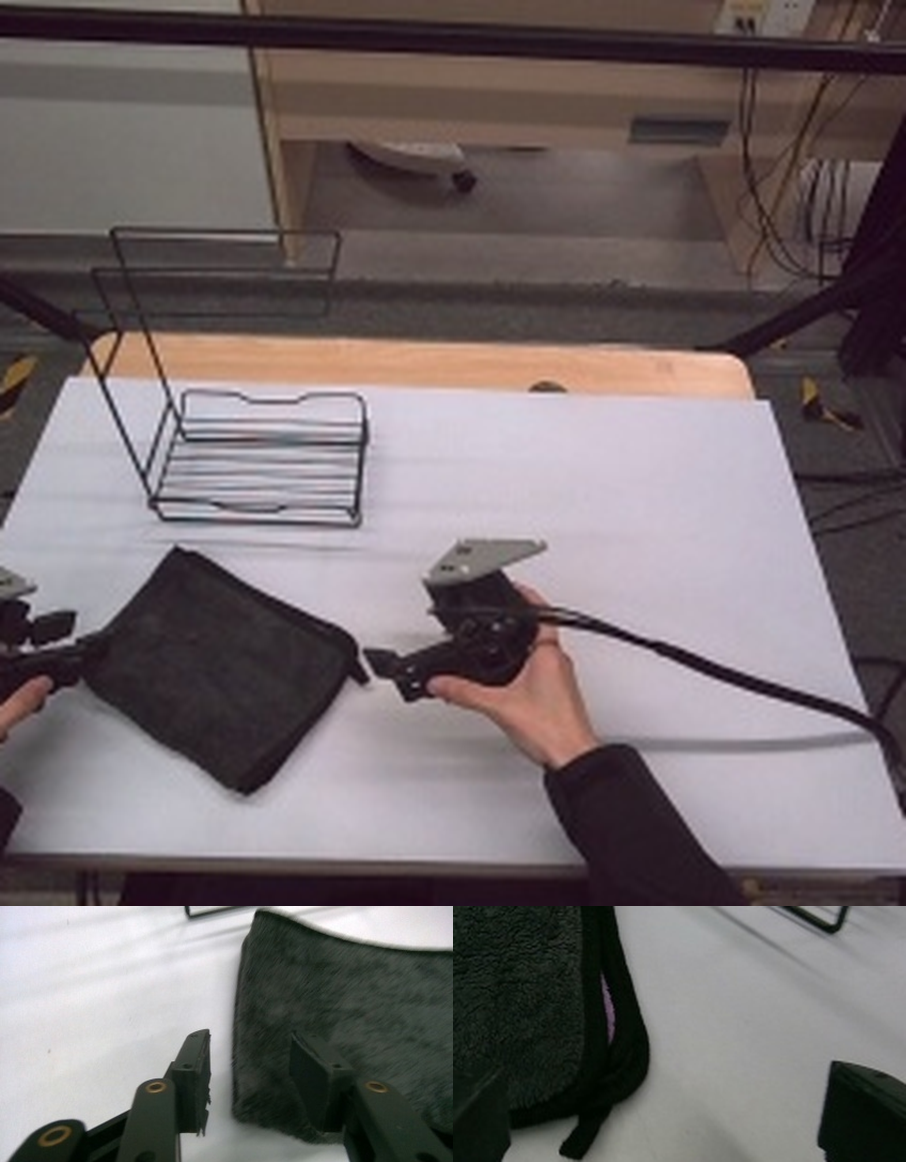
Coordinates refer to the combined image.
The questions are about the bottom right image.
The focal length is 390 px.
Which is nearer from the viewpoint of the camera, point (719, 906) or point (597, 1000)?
point (597, 1000)

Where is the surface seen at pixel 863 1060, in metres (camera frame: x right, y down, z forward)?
(0.075, 0.011, 0.171)

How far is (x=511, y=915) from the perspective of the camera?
0.213 meters

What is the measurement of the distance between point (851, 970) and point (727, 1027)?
6.8cm

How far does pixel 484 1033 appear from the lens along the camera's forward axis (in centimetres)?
16.8

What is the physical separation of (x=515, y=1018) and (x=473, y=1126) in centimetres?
10.6

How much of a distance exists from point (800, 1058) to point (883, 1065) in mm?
32

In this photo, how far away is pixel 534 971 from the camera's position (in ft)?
0.615

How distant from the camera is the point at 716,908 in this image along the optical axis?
23.6 cm

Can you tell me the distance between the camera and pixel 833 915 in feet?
0.737

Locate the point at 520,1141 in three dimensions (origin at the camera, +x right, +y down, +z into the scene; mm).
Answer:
(-67, 45, 155)

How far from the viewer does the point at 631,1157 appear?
15.0cm

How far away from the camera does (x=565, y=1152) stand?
142 mm

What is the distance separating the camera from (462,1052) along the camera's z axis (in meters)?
0.162

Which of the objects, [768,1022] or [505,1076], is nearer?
[505,1076]

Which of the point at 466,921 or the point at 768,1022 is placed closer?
the point at 768,1022

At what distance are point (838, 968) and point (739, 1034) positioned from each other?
2.45 inches
